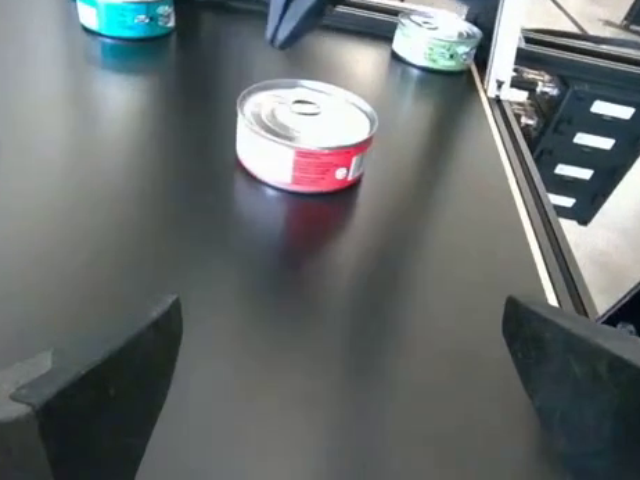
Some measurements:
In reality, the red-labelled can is 7.9 cm wide.
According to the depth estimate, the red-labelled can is 25.2 cm from the camera.
